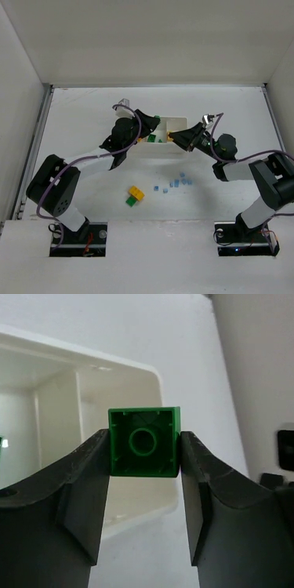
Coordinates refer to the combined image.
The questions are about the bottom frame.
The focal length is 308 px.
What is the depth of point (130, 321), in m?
0.463
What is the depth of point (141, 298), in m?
0.503
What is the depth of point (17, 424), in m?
0.276
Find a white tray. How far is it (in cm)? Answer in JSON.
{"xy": [122, 369], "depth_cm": 28.7}
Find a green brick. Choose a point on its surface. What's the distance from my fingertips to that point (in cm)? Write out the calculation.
Where the fingertips would meet: at (150, 437), depth ≈ 14.9 cm
Green brick: at (145, 443), depth ≈ 14.2 cm
Forward = object depth - fingertip depth = 14.2 - 14.9 = -0.7 cm
Right of the fingertips ≈ -0.2 cm
Down from the fingertips ≈ 0.2 cm
Total distance = sqrt(forward^2 + right^2 + down^2) = sqrt((-0.7)^2 + (-0.2)^2 + 0.2^2) = 0.8 cm
